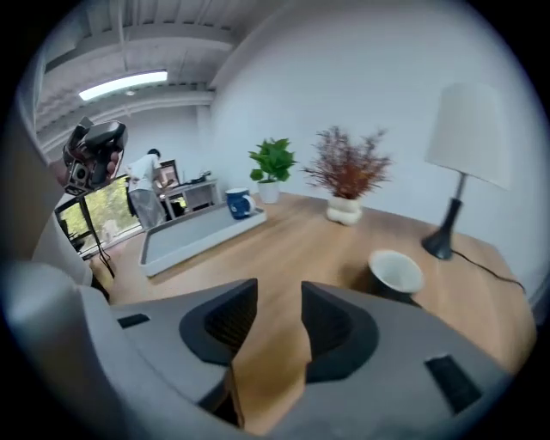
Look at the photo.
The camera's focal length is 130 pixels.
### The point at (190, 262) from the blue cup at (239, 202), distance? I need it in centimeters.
21.3 centimeters

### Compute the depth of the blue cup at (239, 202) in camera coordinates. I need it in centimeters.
38.2 centimeters

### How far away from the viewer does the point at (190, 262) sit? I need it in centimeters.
26.1 centimeters

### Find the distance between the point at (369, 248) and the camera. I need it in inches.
9.9 inches

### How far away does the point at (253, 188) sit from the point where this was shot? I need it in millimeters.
1928 millimeters

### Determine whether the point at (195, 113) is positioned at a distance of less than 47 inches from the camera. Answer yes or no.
no

